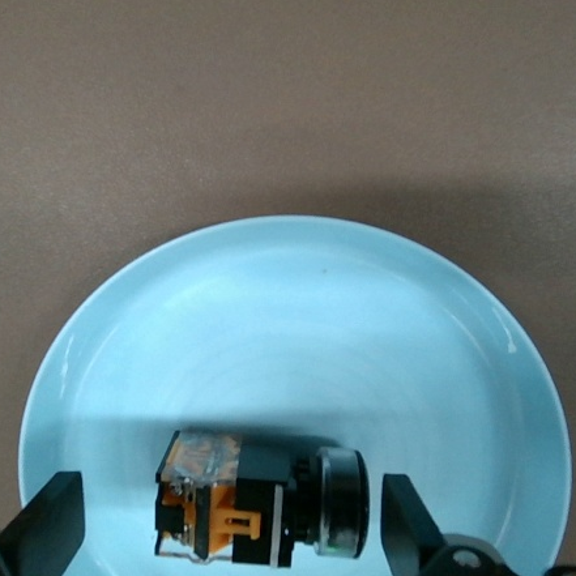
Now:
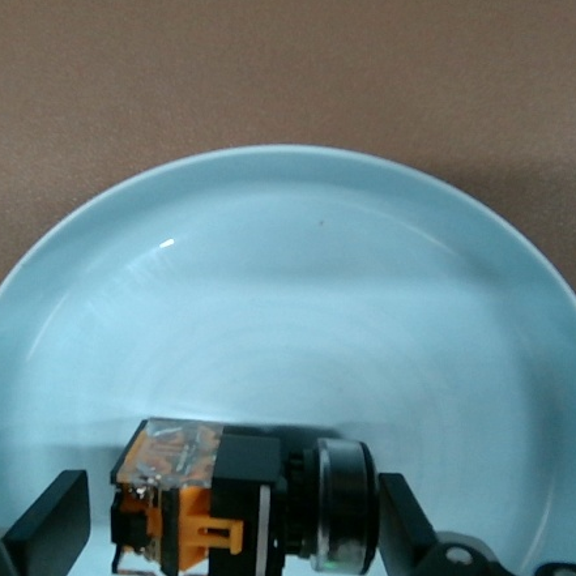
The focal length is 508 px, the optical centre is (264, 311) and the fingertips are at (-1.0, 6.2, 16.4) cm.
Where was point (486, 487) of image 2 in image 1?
[461, 481]
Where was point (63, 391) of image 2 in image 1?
[111, 401]
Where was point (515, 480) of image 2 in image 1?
[485, 473]
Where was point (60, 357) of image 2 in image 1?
[109, 377]
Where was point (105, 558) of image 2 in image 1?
[149, 542]
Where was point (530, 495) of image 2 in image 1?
[499, 482]
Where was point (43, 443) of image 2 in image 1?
[94, 435]
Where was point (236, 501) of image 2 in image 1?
[256, 497]
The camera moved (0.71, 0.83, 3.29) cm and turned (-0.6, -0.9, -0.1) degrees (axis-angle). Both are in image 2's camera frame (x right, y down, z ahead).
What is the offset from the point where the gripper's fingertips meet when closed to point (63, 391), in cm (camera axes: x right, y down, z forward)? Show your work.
Same point in image 1: (111, 401)
Lens distortion: small
Without the rotation = (111, 401) rotated by (0.6, 0.9, 0.1) degrees = (120, 395)
Parallax in x = 120 - 63 = 57 px
Pixels from centre = 120 - 264 = -144 px
Depth = (focal length * move right - pixels from centre * move ahead) / parallax = (508 * 0.71 - (-144) * 3.29) / 57 = (360.68 - (-473.76)) / 57 = 834.44 / 57 = 14.6 cm
Right of the camera = (x - centre x) * depth / focal length = (63 - 264) * 14.6 / 508 = -5.8 cm
Down from the camera = (y - centre y) * depth / focal length = (391 - 311) * 14.6 / 508 = 2.3 cm
From the fingertips = (right, down, depth) - fingertips = (-5.8, 2.3, 14.6) - (-1.0, 6.2, 16.4) = (-4.8, -3.9, -1.8) cm
Would closing now pinch that exact spot? no
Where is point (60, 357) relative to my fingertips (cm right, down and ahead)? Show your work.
Same point in image 1: (109, 377)
Lens distortion: small
Without the rotation = (109, 377) rotated by (0.6, 0.9, 0.1) degrees = (118, 371)
Parallax in x = 118 - 60 = 58 px
Pixels from centre = 118 - 264 = -146 px
Depth = (focal length * move right - pixels from centre * move ahead) / parallax = (508 * 0.71 - (-146) * 3.29) / 58 = (360.68 - (-480.34)) / 58 = 841.02 / 58 = 14.5 cm
Right of the camera = (x - centre x) * depth / focal length = (60 - 264) * 14.5 / 508 = -5.8 cm
Down from the camera = (y - centre y) * depth / focal length = (357 - 311) * 14.5 / 508 = 1.3 cm
From the fingertips = (right, down, depth) - fingertips = (-5.8, 1.3, 14.5) - (-1.0, 6.2, 16.4) = (-4.8, -4.9, -1.9) cm
Would closing now pinch that exact spot? no
